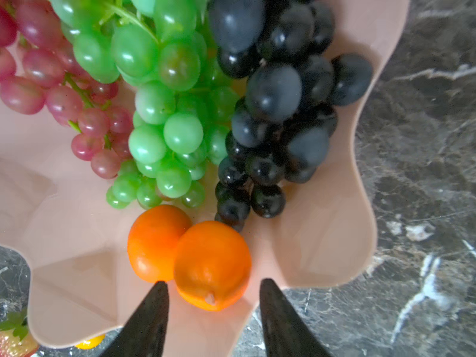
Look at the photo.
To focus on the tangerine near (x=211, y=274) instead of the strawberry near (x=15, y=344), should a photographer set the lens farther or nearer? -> nearer
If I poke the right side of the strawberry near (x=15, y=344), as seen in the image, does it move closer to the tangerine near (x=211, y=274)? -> no
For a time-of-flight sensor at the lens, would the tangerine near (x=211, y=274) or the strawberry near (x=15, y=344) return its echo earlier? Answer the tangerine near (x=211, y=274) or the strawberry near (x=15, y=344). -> the tangerine
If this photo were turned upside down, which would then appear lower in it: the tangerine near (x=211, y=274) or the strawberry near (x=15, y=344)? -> the tangerine
